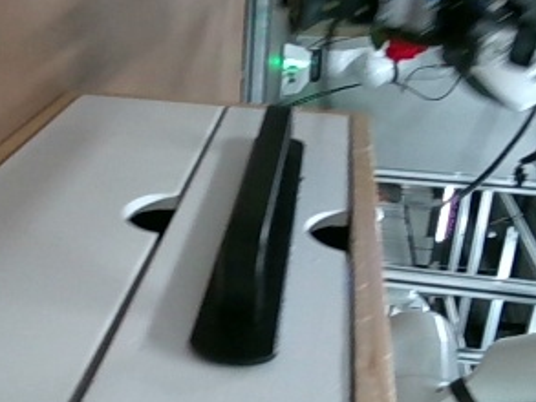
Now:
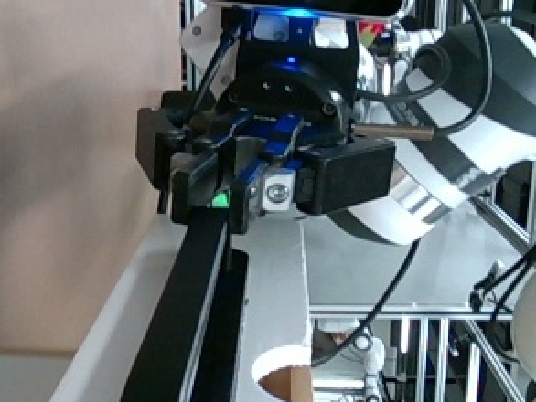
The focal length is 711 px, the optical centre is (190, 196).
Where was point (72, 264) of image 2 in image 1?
[148, 59]
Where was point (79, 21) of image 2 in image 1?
out of view
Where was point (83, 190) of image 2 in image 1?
out of view
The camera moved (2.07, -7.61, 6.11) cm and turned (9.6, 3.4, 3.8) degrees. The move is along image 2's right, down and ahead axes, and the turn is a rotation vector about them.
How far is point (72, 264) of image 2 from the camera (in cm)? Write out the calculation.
In image 1: (148, 59)
Lens distortion: small
Without the rotation = (148, 59) rotated by (-9.6, -3.4, -3.8) degrees = (102, 184)
Parallax in y = 184 - 264 = -80 px
Pixels from centre = 184 - 196 = -12 px
Depth = (focal length * move down - pixels from centre * move ahead) / parallax = (711 * (-7.61) - (-12) * 6.11) / (-80) = (-5410.71 - (-73.32)) / (-80) = -5337.39 / (-80) = 66.7 cm
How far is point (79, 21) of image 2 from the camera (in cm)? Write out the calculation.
In image 1: out of view, so can't triangulate
Depth ~ 69.1 cm
